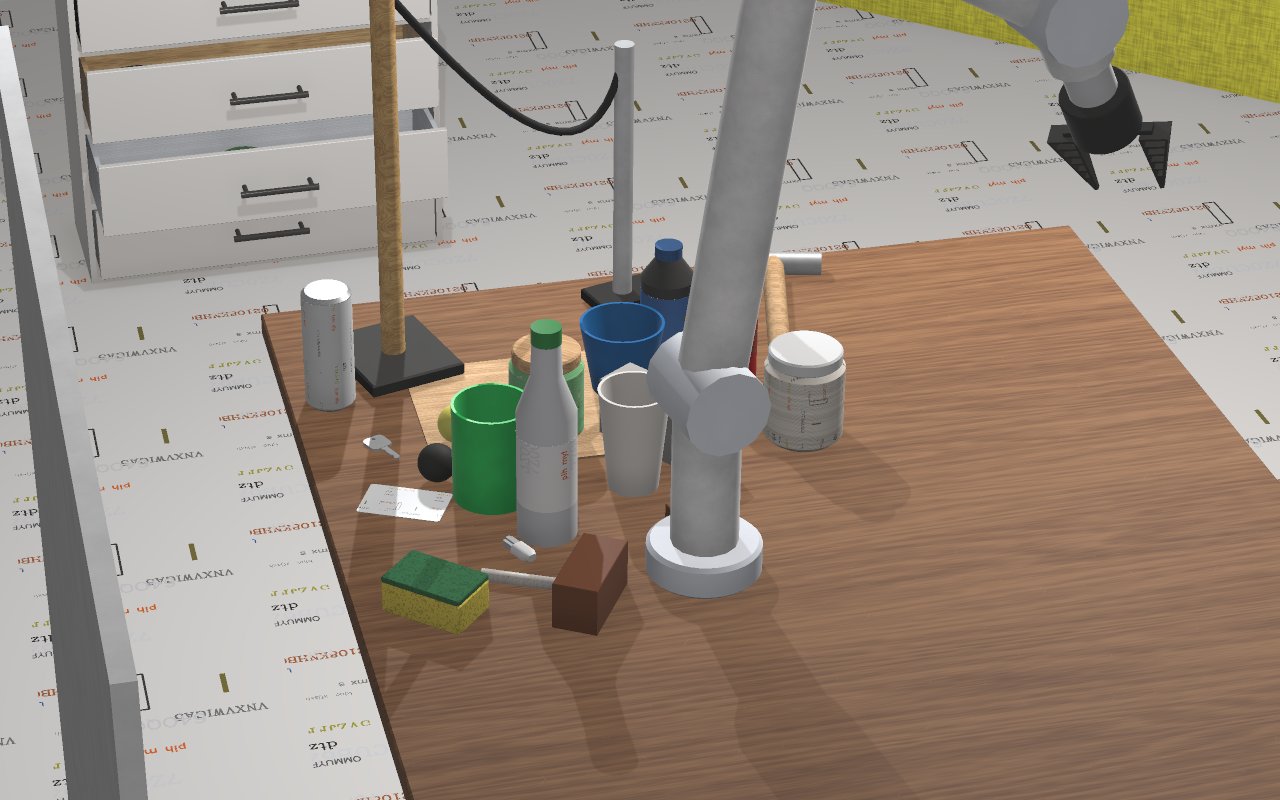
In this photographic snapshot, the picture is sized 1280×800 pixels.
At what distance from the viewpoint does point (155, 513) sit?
4566 mm

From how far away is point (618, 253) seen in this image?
11.257 feet

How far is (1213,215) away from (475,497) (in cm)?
267.2

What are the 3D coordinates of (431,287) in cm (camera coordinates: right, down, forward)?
(-34.9, -18.8, 518.4)

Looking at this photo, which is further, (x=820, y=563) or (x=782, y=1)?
(x=820, y=563)

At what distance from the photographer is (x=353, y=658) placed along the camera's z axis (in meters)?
4.252

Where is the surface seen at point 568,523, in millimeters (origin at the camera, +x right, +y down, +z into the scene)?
(-70, 121, 3036)

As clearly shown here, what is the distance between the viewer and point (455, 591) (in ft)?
9.519

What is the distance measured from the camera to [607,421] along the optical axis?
308.1 cm

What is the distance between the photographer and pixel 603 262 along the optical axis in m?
5.268

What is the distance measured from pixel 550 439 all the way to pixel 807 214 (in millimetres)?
2510

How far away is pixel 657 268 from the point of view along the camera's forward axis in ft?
10.890

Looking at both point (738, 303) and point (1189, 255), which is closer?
point (738, 303)

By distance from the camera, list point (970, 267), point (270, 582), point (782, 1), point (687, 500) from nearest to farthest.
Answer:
1. point (782, 1)
2. point (687, 500)
3. point (970, 267)
4. point (270, 582)

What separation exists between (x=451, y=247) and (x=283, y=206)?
35.9 cm

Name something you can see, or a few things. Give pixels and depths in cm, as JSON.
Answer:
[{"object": "card", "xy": [404, 502], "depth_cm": 310.7}, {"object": "box", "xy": [589, 584], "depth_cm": 289.4}]

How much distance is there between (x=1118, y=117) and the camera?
9.459ft

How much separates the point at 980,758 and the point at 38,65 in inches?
143.27
